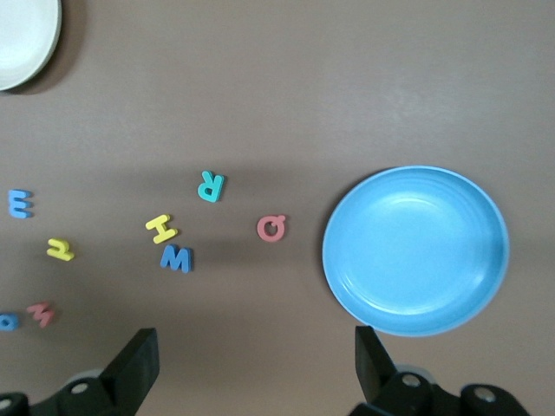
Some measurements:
Which is farther from the spot the photo was taken from, the spot at pixel (390, 396) or the spot at pixel (240, 360)?
A: the spot at pixel (240, 360) B: the spot at pixel (390, 396)
A
How far does the spot at pixel (305, 196) lie from the point of view of this shot?
A: 102 millimetres B: 398 millimetres C: 202 millimetres D: 785 millimetres
B
depth from camera for the spot at pixel (289, 349)
A: 436 millimetres B: 287 millimetres
A
dist the spot at pixel (302, 196) to the spot at pixel (289, 349)?
A: 203 millimetres B: 371 millimetres
A
What's the camera depth reading for the spot at pixel (188, 164)?
A: 874 millimetres B: 192 millimetres C: 410 millimetres D: 90 millimetres
C
